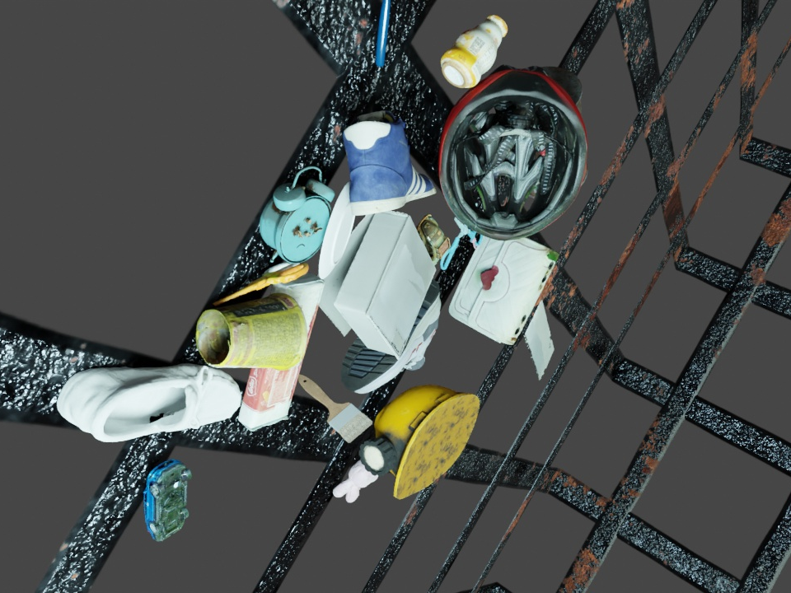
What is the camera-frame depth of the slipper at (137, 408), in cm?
87.7
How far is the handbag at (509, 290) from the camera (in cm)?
142.4
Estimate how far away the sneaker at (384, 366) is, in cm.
126.0
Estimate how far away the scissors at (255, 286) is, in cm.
93.1
